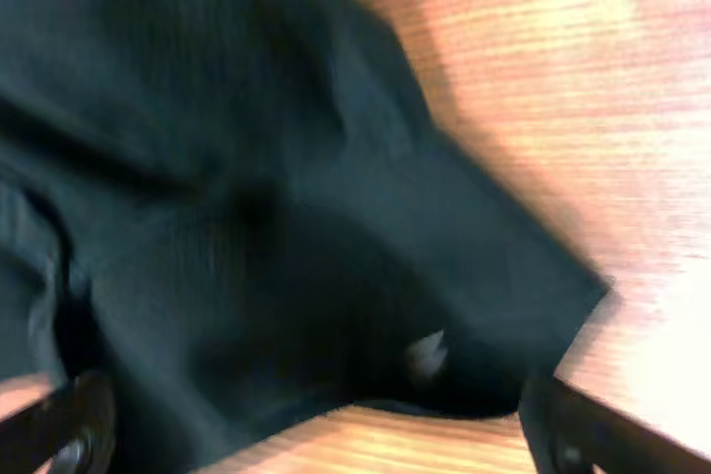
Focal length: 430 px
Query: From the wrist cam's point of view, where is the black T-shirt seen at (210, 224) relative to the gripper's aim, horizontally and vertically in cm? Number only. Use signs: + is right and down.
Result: [-4.5, -0.8]
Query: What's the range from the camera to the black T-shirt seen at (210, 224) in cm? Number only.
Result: 16.1
